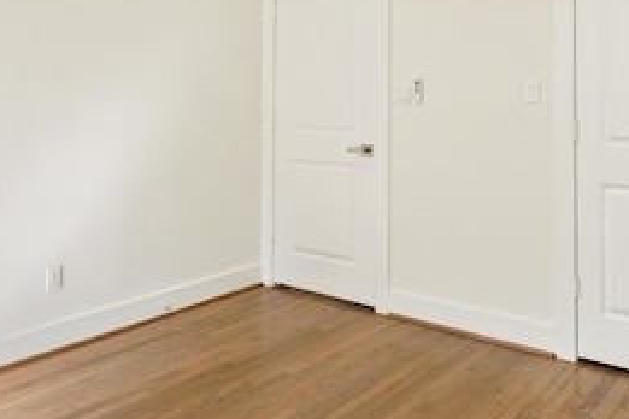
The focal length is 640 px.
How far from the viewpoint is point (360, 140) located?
3970 mm

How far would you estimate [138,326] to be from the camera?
381 cm

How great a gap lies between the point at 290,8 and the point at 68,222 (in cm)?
197

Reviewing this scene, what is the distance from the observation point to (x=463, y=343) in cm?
352

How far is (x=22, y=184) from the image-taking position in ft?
10.6

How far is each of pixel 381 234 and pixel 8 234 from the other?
2025 millimetres

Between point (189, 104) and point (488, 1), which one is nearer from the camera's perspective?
point (488, 1)

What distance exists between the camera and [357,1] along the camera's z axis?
385 cm

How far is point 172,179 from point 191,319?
32.9 inches

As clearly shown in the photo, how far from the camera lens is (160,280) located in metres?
3.94

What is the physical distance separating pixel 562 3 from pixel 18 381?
3148mm

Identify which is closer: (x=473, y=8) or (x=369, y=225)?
(x=473, y=8)

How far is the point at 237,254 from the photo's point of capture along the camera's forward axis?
14.5 ft

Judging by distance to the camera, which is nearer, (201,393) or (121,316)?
(201,393)

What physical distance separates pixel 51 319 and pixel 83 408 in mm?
746

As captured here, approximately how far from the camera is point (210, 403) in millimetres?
2872

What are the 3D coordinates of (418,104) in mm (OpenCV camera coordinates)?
(610, -628, 3651)

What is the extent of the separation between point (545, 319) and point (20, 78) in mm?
2894

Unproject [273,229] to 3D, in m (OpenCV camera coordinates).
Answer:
(-0.28, 0.11, 4.52)

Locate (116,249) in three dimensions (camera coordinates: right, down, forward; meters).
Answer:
(-1.10, 0.19, 3.69)

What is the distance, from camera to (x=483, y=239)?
349 centimetres
